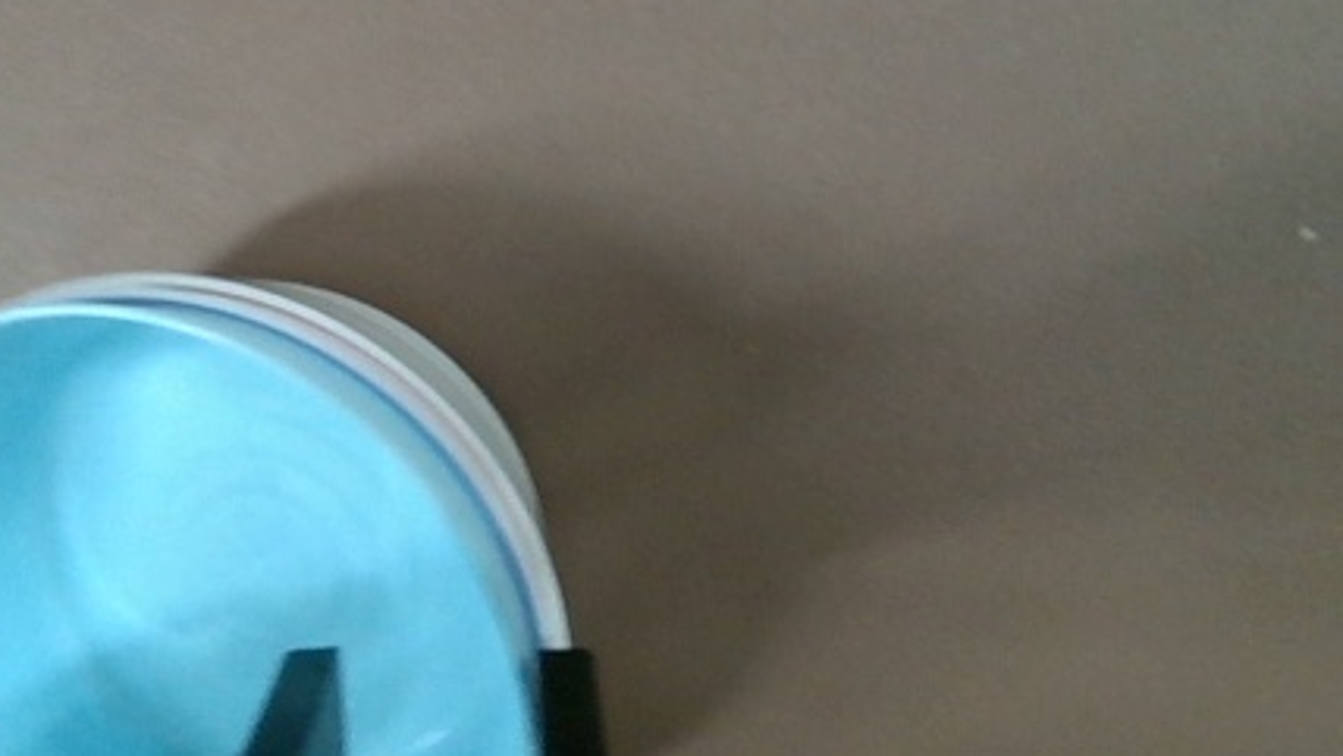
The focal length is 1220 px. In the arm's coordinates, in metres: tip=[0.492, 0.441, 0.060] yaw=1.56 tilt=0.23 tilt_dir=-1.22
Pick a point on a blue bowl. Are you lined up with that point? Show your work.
Blue bowl: at (98, 585)
Where the gripper would land: (489, 607)
Gap right in the picture ≈ -0.065 m
Gap up in the picture ≈ 0.001 m
Picture right, in the arm's axes = (cos(yaw), sin(yaw)) = (cos(1.56), sin(1.56)) = (0.011, 1.000)
Picture up, in the arm's axes = (-sin(yaw), cos(yaw)) = (-1.000, 0.011)
Move = gap right × picture right + gap up × picture up = -0.065 × (0.011, 1.000) + 0.001 × (-1.000, 0.011) = (-0.002, -0.065) m
Target = tip + move = (0.492, 0.441) + (-0.002, -0.065) = (0.490, 0.376) m
Distance to move = √((-0.002)² + (-0.065)²) = 0.065 m
Lined up (within 0.02 m)? 0.065 ≥ 0.02, so no
